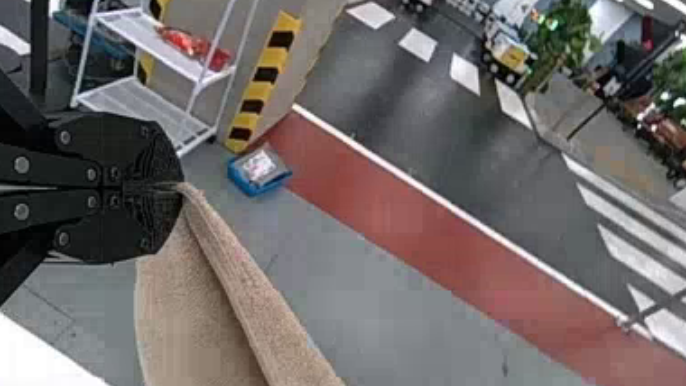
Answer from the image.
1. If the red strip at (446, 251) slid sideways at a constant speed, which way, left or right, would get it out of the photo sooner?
right
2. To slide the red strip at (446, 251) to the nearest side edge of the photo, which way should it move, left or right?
right
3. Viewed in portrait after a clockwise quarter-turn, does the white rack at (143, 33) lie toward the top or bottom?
top
